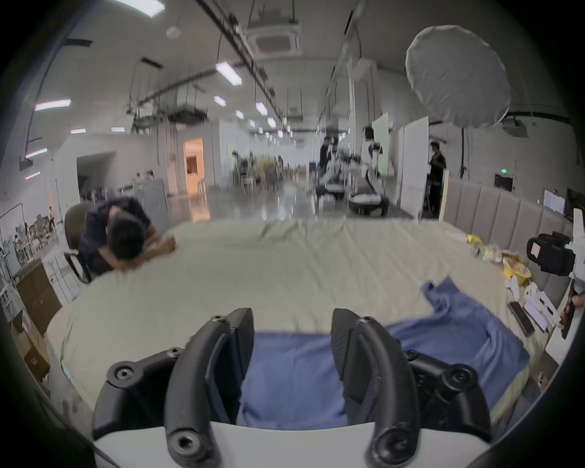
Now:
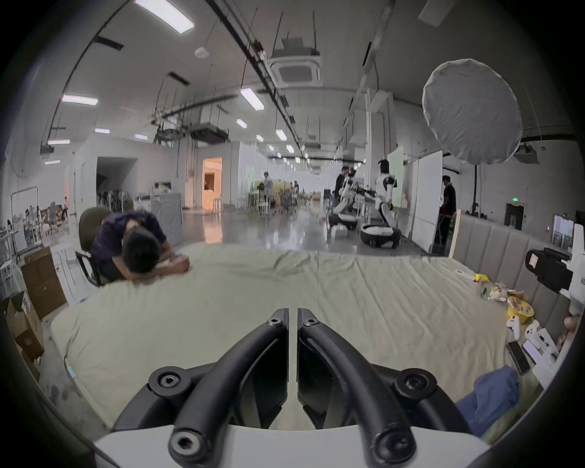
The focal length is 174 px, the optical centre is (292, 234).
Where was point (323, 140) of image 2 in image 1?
[305, 112]
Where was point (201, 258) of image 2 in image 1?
[187, 236]
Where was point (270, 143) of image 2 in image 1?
[251, 118]
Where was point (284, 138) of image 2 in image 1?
[265, 112]
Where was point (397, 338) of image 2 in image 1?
[394, 296]
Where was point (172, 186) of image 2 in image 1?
[154, 174]
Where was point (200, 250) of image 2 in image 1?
[186, 229]
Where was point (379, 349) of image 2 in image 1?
[377, 309]
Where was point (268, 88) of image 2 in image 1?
[245, 61]
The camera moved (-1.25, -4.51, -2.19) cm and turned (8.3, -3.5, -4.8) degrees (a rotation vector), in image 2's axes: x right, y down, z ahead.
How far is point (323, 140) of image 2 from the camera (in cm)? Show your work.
Same point in image 1: (305, 112)
Lens distortion: too large to triangulate
Depth ≈ 689.0 cm
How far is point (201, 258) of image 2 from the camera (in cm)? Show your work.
Same point in image 1: (187, 236)
Lens distortion: too large to triangulate
Depth ≈ 89.1 cm
